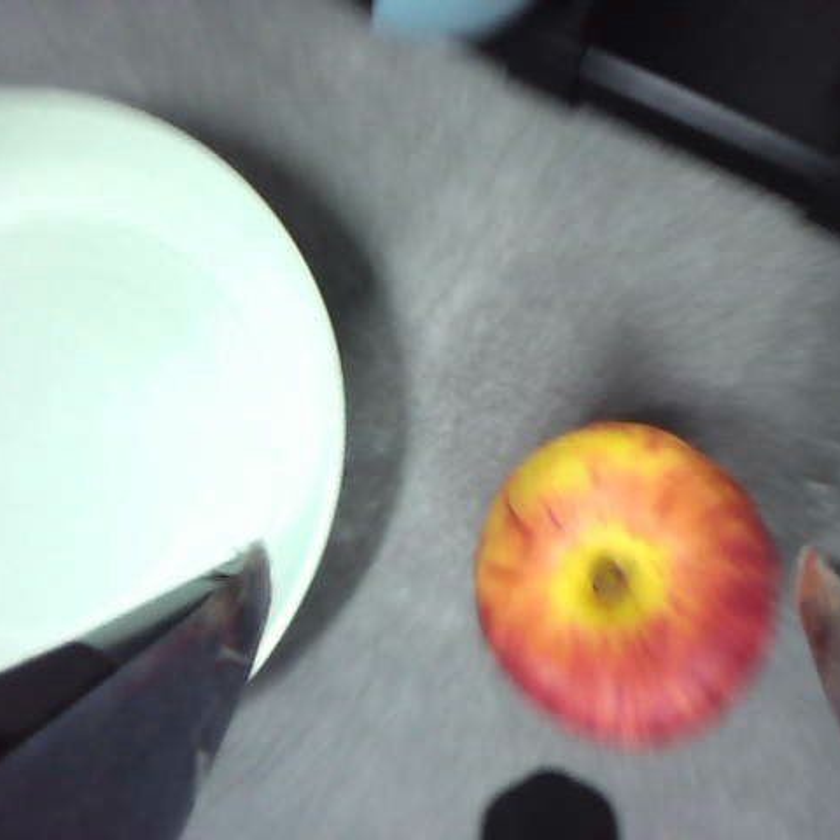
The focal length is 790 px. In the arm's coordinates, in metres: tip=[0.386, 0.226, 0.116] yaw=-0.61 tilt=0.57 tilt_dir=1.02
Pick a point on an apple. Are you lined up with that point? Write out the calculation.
Apple: at (625, 559)
Going straight down, the gripper lands at: (540, 571)
Error right in the image ≈ 0.019 m
Error up in the image ≈ 0.003 m
Image right, in the arm's axes = (cos(yaw), sin(yaw)) = (cos(-0.61), sin(-0.61)) = (0.820, -0.573)
Image up, in the arm's axes = (-sin(yaw), cos(yaw)) = (0.573, 0.820)
Move = error right × image right + error up × image up = 0.019 × (0.820, -0.573) + 0.003 × (0.573, 0.820) = (0.017, -0.008) m
Goal = tip + move = (0.386, 0.226) + (0.017, -0.008) = (0.403, 0.218) m
Distance to move = √(0.017² + (-0.008)²) = 0.019 m
Lined up (within 0.02 m)? 0.019 < 0.02, so yes
